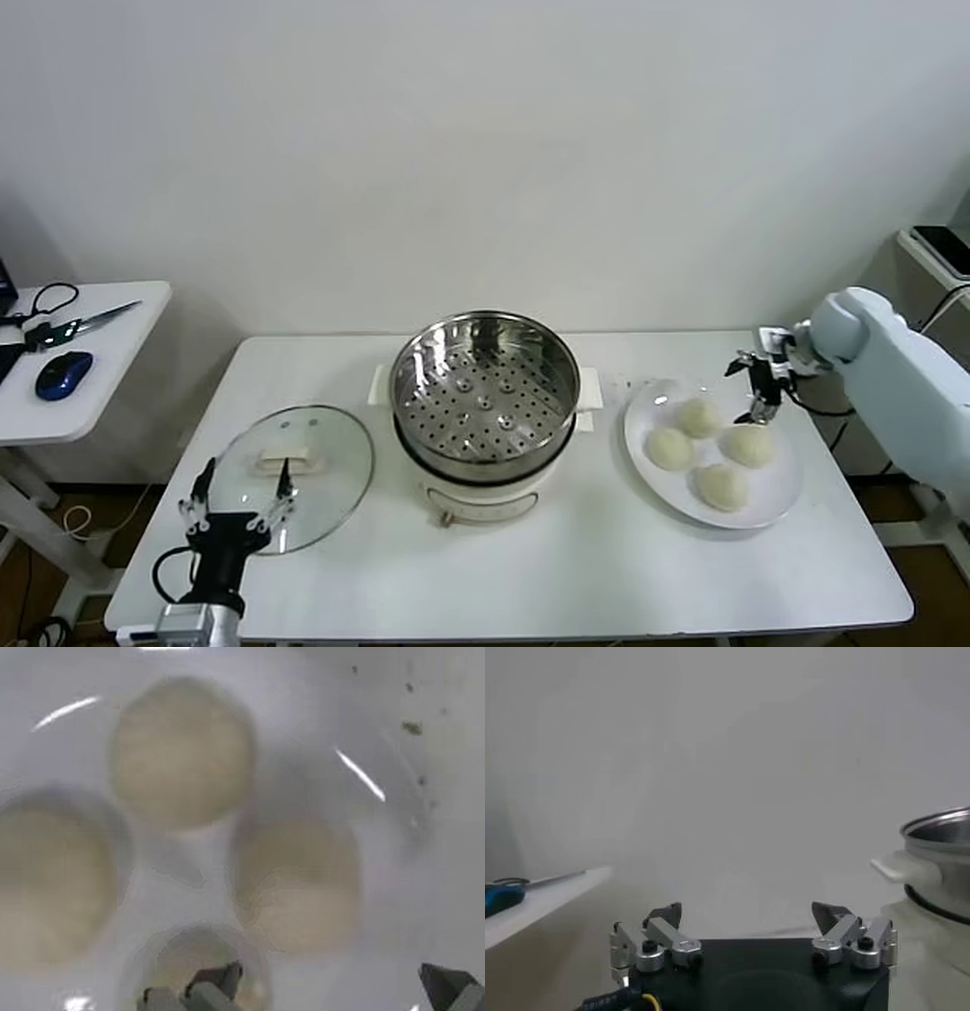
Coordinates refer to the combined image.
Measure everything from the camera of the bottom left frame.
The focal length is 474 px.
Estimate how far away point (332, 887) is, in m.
0.30
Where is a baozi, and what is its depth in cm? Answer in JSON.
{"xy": [185, 751], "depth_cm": 27.7}
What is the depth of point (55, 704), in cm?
25.3
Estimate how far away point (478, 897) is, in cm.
33.2
